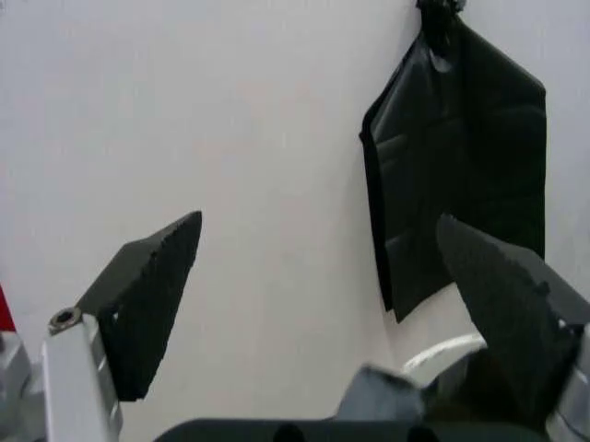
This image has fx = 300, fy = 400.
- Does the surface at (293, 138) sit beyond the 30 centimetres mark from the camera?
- yes
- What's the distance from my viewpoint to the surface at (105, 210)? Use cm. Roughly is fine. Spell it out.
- forty-eight centimetres
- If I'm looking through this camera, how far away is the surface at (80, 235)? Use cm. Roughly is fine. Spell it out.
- forty-seven centimetres
